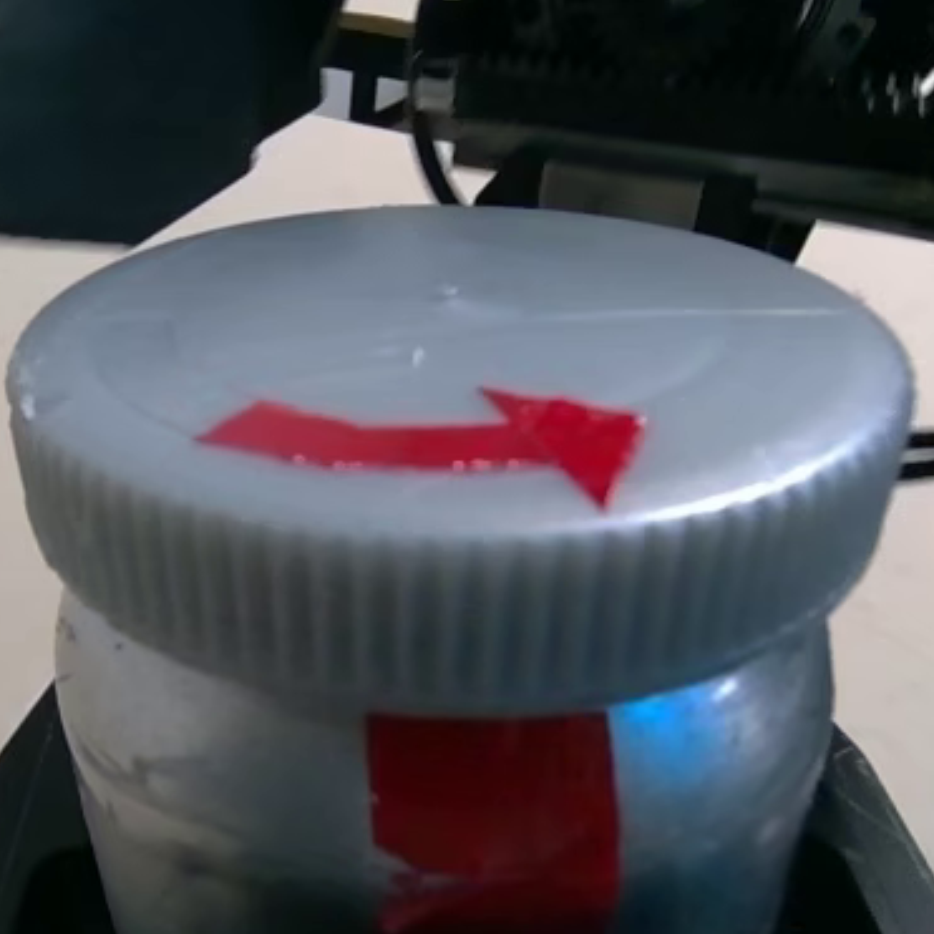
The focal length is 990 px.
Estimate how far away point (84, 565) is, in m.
0.07
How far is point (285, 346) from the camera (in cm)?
7.3
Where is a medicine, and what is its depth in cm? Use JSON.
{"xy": [459, 524], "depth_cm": 5.5}
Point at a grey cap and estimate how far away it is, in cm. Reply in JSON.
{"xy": [459, 587], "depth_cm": 5.6}
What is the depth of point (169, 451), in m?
0.06
